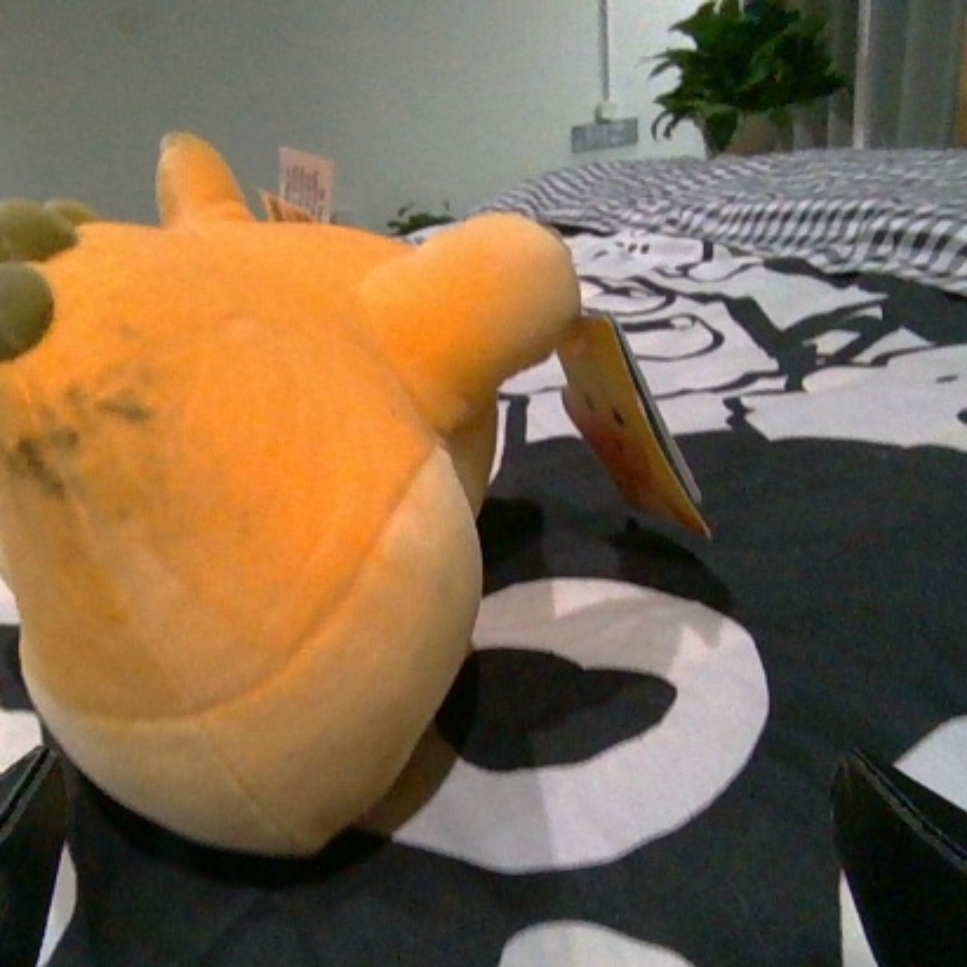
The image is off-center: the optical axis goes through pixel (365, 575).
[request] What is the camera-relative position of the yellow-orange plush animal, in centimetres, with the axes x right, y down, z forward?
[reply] (-2.2, -2.7, 15.9)
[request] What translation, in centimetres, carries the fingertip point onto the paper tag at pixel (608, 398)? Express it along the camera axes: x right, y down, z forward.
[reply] (6.2, -7.3, 16.8)
